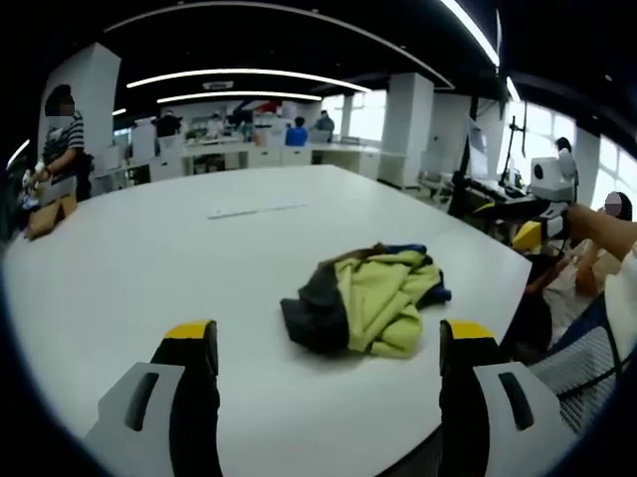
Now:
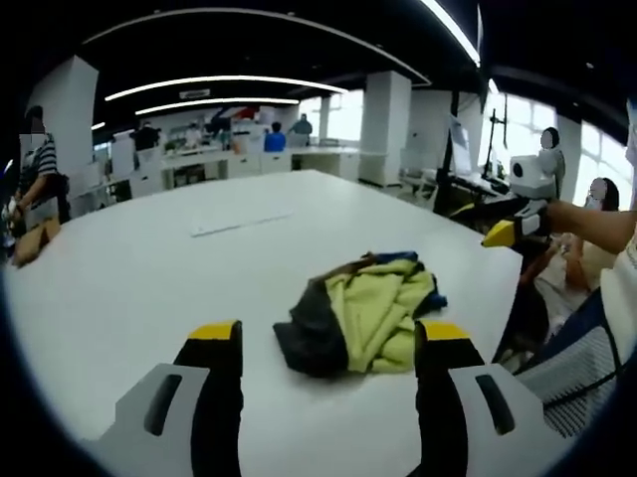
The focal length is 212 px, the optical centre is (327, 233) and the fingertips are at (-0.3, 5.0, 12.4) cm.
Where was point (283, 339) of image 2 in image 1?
[288, 313]
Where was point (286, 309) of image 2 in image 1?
[295, 289]
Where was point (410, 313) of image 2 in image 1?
[414, 302]
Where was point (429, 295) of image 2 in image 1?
[434, 287]
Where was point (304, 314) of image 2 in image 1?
[312, 293]
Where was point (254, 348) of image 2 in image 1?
[259, 322]
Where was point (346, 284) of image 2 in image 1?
[355, 269]
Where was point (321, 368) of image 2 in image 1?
[323, 342]
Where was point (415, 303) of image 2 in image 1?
[420, 293]
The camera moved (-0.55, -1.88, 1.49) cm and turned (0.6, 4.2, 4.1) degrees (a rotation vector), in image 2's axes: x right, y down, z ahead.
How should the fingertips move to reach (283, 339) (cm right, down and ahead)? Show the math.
Same point in image 1: (288, 313)
Lens distortion: too large to triangulate
Estimated depth ≈ 20.9 cm
Right of the camera ≈ -4.9 cm
Down from the camera ≈ 11.6 cm
From the fingertips = (right, down, depth) − fingertips = (-4.9, 11.6, 20.9) − (-0.3, 5.0, 12.4) = (-4.6, 6.6, 8.5) cm
If I closed now, would that point be between the fingertips? no
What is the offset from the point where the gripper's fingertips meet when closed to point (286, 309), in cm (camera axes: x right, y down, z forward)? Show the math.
Same point in image 1: (295, 289)
Lens distortion: too large to triangulate
Estimated depth ≈ 27.9 cm
Right of the camera ≈ -5.8 cm
Down from the camera ≈ 10.6 cm
From the fingertips = (right, down, depth) − fingertips = (-5.8, 10.6, 27.9) − (-0.3, 5.0, 12.4) = (-5.5, 5.6, 15.5) cm
If I closed now, would that point be between the fingertips? no
